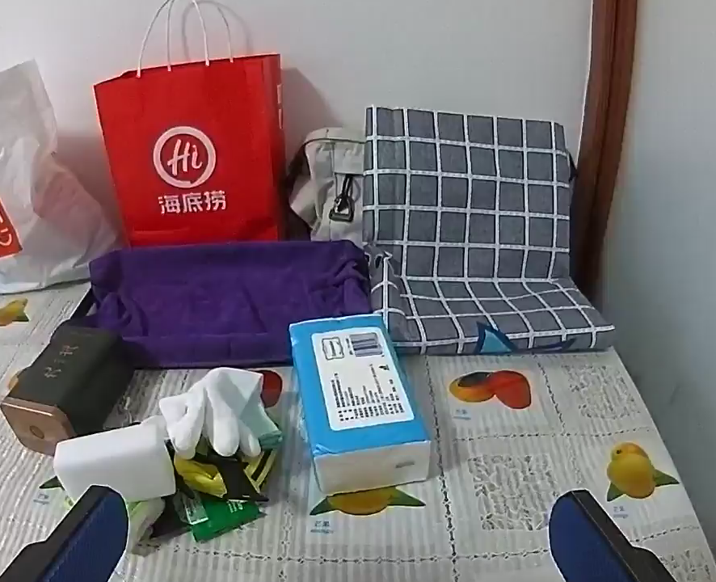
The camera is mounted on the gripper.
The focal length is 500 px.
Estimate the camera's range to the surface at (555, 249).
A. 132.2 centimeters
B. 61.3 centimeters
B. 61.3 centimeters
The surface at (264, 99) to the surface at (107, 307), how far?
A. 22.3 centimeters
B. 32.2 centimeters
B. 32.2 centimeters
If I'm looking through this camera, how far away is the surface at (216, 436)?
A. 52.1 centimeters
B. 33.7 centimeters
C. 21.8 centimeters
B. 33.7 centimeters
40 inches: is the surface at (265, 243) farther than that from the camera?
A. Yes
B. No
B. No
